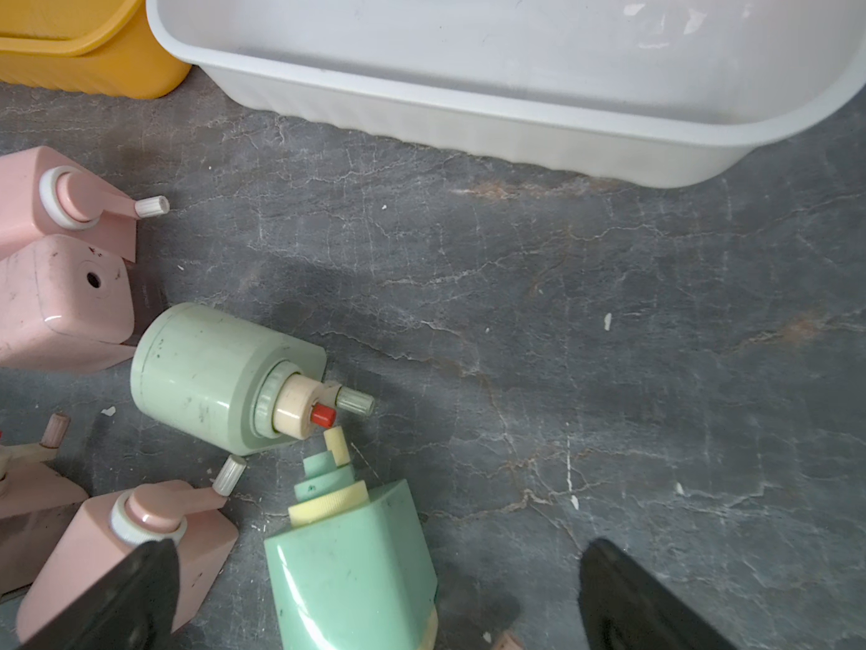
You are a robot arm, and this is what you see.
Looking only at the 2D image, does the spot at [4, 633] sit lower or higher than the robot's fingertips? lower
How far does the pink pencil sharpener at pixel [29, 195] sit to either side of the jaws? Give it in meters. left by 0.198
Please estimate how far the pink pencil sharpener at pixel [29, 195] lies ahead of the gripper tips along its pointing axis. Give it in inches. 6.9
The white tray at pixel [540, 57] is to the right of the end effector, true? yes
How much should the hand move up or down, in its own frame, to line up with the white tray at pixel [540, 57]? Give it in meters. up by 0.109
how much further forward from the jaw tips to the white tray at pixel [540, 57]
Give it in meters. 0.235
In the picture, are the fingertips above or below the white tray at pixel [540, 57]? below
